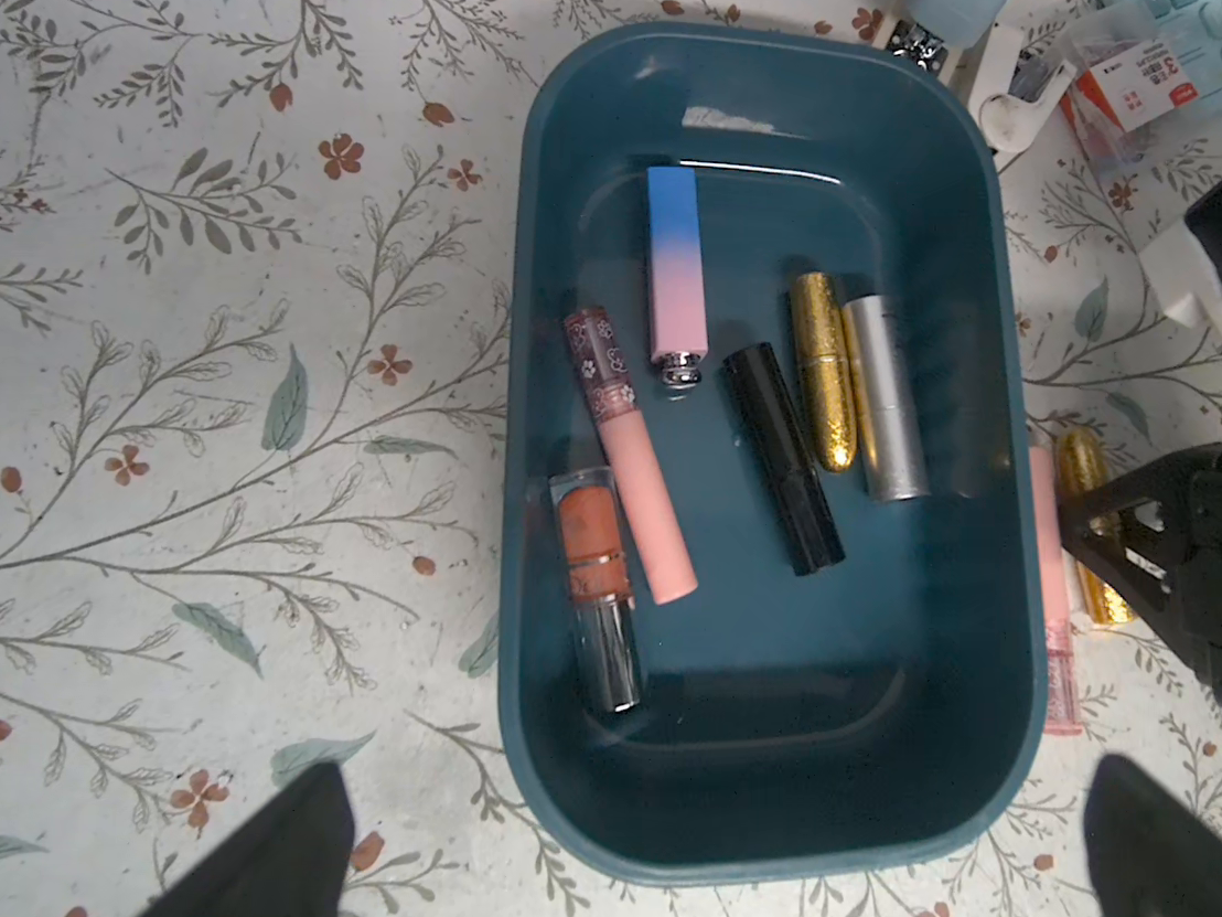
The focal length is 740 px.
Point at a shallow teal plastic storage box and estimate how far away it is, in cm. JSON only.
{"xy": [826, 742], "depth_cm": 26.9}
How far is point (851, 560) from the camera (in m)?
0.289
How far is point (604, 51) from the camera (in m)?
0.243
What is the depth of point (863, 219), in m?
0.315
